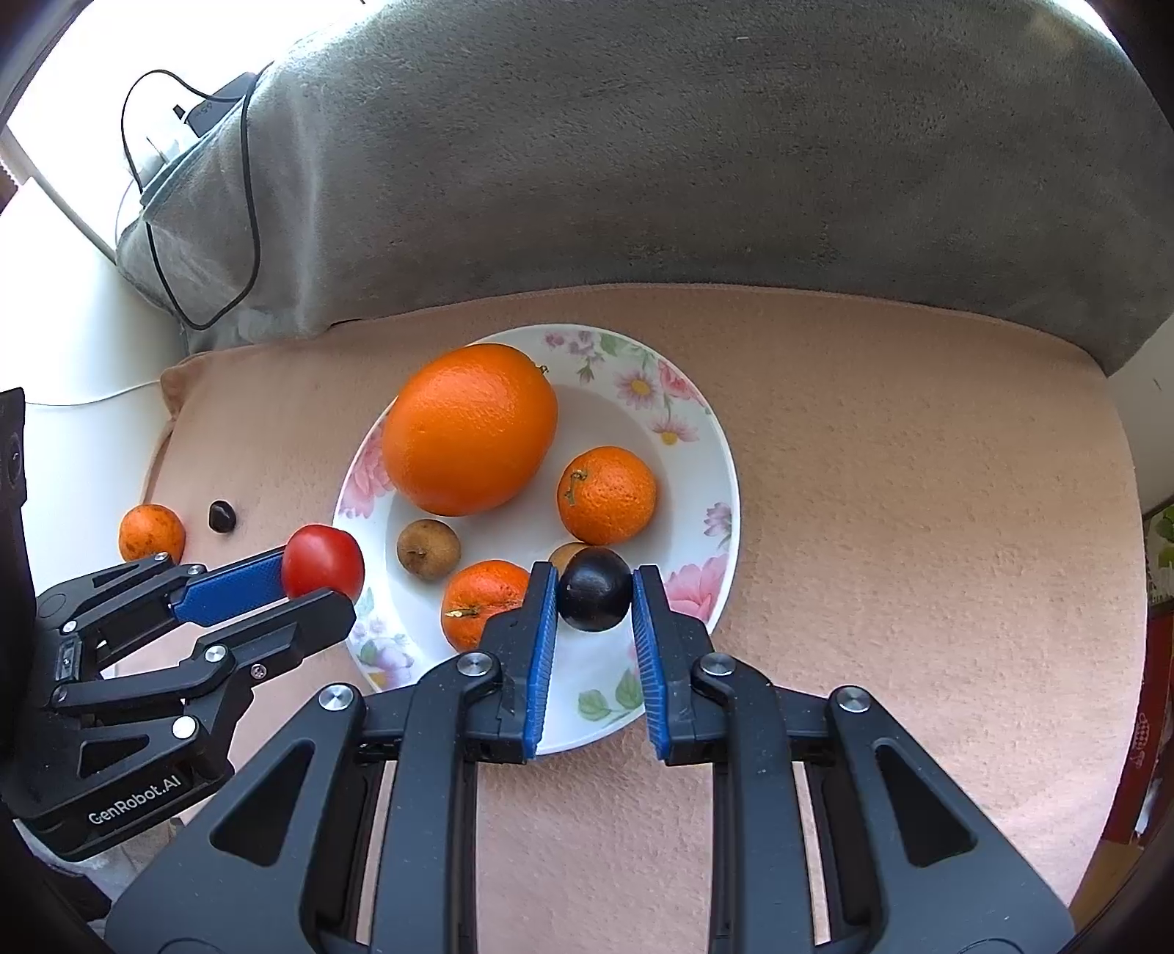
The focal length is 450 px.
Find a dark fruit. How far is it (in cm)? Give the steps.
Position in the image: (593, 594)
Endpoints: (594, 547), (594, 631)
Size in the image = 631 - 547 = 84 px
Physical size ≈ 2.3 cm
Distance from the camera = focal length * physical size / size in the image = 450 * 2.3 / 84 = 12.3 cm
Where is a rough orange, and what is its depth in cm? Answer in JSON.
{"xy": [491, 588], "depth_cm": 15.3}
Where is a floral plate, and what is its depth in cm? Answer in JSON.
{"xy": [617, 392], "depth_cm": 18.8}
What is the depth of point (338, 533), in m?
0.134
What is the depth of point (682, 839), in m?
0.124
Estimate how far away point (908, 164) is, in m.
0.106
